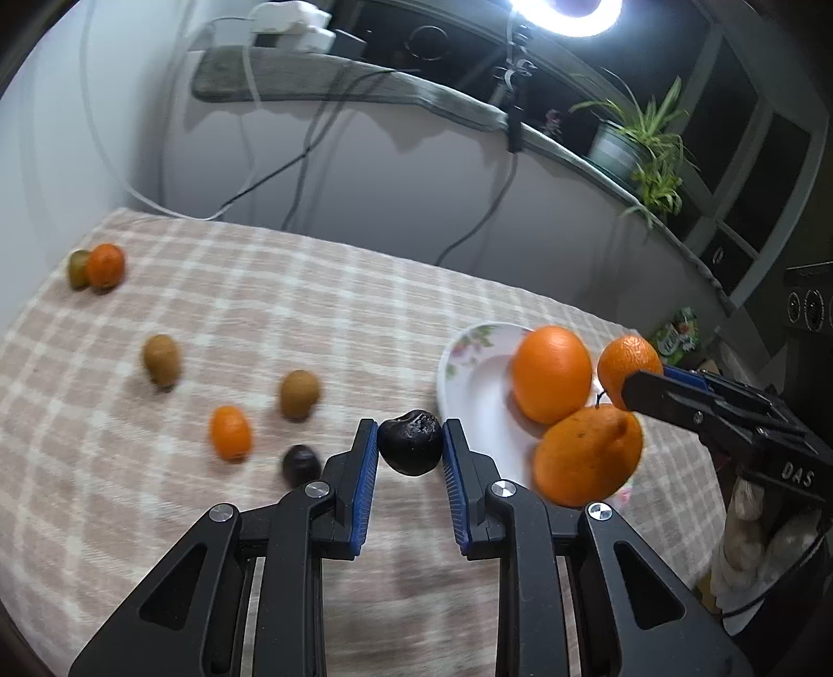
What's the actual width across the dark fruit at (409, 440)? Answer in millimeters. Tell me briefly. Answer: Maybe 23 mm.
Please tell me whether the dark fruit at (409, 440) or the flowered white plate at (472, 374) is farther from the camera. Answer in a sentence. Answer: The flowered white plate is further away.
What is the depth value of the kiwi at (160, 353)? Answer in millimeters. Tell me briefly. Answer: About 141 mm from the camera.
